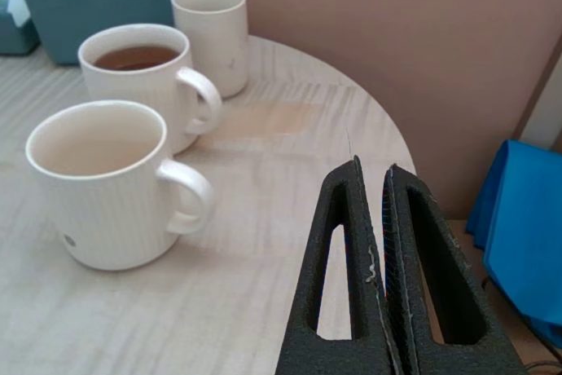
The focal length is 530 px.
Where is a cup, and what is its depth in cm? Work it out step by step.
Position in the image: (108, 187)
Endpoints: (52, 222), (168, 142)
Apparent size = √((168 − 52)² + (222 − 142)²) = 141 px
Real size ≈ 9.1 cm
Depth = focal length × real size / apparent size = 530 × 9.1 / 141 = 34.2 cm
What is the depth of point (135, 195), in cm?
33.2
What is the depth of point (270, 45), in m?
0.64
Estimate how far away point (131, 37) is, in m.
0.47
